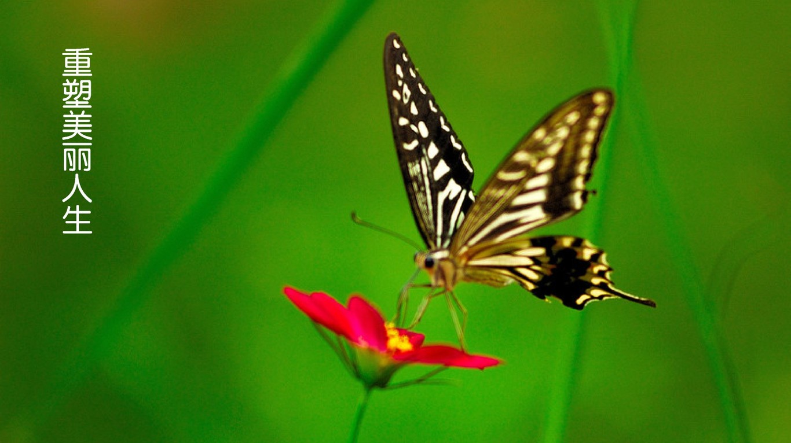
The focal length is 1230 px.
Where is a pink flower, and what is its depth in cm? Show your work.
Location: (378, 338)
Endpoints: (283, 291), (495, 365)
Span in the image = sqrt((495 - 283)**2 + (365 - 291)**2) = 225 px
Actual span ~ 4.6 cm
Distance = focal length * actual span / span in the image = 1230 * 4.6 / 225 = 25.1 cm
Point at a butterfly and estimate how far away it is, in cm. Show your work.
Location: (501, 199)
Endpoints: (384, 78), (655, 306)
Span in the image = sqrt((655 - 384)**2 + (306 - 78)**2) = 354 px
Actual span ~ 7.6 cm
Distance = focal length * actual span / span in the image = 1230 * 7.6 / 354 = 26.4 cm
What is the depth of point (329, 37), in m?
0.20
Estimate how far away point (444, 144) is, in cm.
28.7
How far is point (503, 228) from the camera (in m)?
0.27
